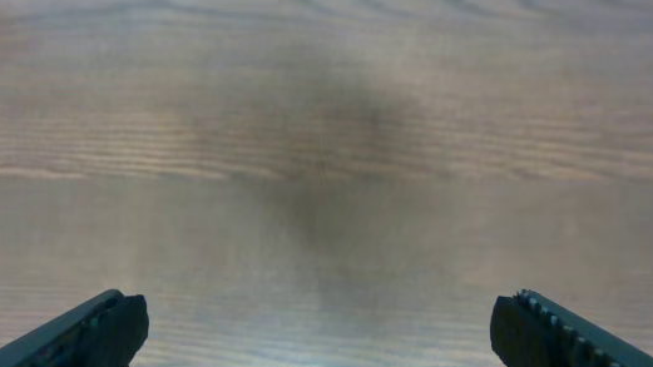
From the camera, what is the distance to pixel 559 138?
1.468 ft

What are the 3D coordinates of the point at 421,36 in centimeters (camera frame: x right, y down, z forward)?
(11.7, -18.1, 49.7)

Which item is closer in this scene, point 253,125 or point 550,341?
point 550,341

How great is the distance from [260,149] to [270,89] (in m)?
0.078

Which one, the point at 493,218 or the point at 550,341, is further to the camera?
the point at 493,218

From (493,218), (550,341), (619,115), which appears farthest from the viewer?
(619,115)

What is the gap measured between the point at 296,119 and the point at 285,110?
1.8 centimetres

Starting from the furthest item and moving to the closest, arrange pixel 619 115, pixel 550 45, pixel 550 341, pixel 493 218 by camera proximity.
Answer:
1. pixel 550 45
2. pixel 619 115
3. pixel 493 218
4. pixel 550 341

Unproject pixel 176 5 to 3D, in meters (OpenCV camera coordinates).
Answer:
(-0.197, -0.233, 0.521)

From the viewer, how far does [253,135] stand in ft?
1.491

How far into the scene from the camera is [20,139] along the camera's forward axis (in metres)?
0.458

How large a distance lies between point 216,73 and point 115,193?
0.586 ft

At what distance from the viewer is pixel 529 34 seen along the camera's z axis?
49.5cm

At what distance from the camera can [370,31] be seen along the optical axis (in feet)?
1.642

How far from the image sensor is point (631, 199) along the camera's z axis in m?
0.422

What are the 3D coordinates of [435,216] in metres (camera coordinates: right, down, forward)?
(0.111, 0.033, 0.420)

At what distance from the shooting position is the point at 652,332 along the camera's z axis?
380mm

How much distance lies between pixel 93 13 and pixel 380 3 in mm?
376

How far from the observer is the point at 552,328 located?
0.254 ft

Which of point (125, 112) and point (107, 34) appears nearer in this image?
point (125, 112)

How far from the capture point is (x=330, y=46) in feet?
1.621

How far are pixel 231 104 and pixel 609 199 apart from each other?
16.57 inches

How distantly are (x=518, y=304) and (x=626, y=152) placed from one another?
45.7 centimetres
